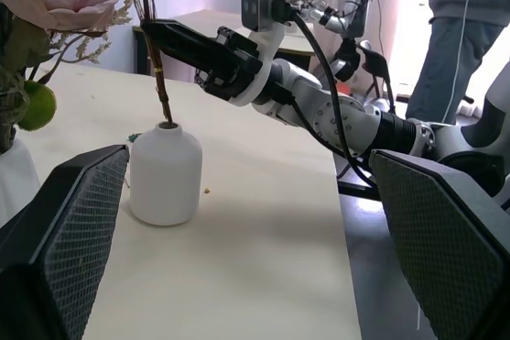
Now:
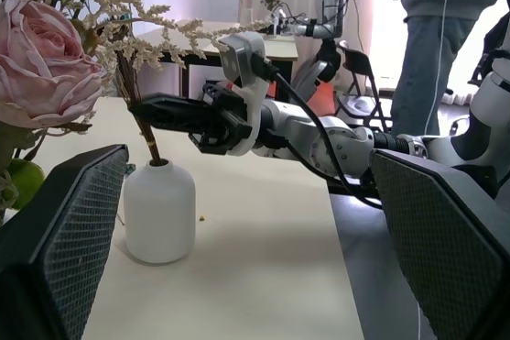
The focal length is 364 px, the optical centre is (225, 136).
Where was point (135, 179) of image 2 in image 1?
[145, 139]
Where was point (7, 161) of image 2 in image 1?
[21, 65]
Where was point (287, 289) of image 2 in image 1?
[287, 258]
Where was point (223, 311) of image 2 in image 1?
[222, 272]
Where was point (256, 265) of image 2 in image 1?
[259, 234]
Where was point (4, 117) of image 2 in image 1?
[21, 10]
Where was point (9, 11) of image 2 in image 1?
out of view
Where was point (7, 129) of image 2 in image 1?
[24, 28]
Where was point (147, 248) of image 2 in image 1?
[151, 207]
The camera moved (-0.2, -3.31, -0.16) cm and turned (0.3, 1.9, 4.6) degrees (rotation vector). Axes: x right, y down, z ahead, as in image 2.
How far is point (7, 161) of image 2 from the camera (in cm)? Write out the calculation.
In image 1: (21, 65)
Lens distortion: small
Without the rotation = (21, 65) rotated by (-0.3, -1.9, -4.6) degrees = (0, 83)
Disparity in y = 83 - 161 = -78 px
Pixels from centre = 83 - 136 = -53 px
Depth = (focal length * move down - pixels from centre * move ahead) / disparity = (364 * (-3.31) - (-53) * (-0.16)) / (-78) = (-1204.84 - 8.48) / (-78) = -1213.32 / (-78) = 15.6 cm
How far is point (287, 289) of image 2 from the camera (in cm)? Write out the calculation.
In image 1: (287, 258)
Lens distortion: small
Without the rotation = (287, 258) rotated by (-0.3, -1.9, -4.6) degrees = (284, 255)
Disparity in y = 255 - 289 = -34 px
Pixels from centre = 255 - 136 = 119 px
Depth = (focal length * move down - pixels from centre * move ahead) / disparity = (364 * (-3.31) - 119 * (-0.16)) / (-34) = (-1204.84 - (-19.04)) / (-34) = -1185.8 / (-34) = 34.9 cm
